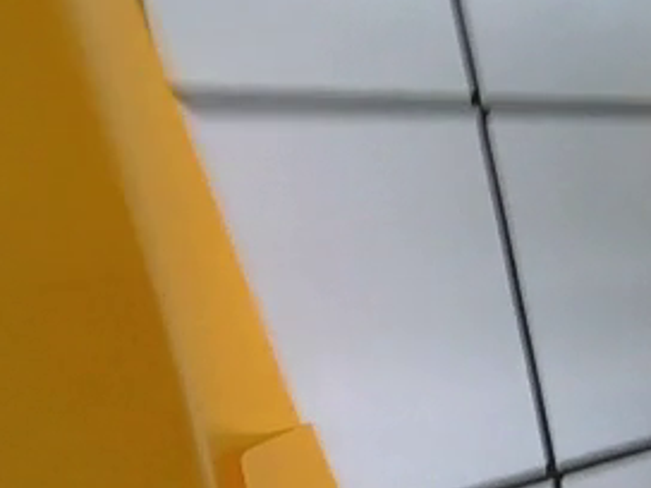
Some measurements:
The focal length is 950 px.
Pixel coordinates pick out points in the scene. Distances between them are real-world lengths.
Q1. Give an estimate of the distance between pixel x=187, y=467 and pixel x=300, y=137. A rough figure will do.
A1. roughly 8 centimeters

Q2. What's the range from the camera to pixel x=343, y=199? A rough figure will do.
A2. roughly 23 centimeters

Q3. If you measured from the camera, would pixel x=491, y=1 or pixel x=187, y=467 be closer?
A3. pixel x=187, y=467

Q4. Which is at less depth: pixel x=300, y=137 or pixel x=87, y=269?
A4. pixel x=87, y=269

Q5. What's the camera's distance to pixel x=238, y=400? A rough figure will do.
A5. roughly 20 centimeters

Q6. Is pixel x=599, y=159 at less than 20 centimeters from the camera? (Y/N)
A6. N

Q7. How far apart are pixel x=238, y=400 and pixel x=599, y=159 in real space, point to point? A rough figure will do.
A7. roughly 14 centimeters

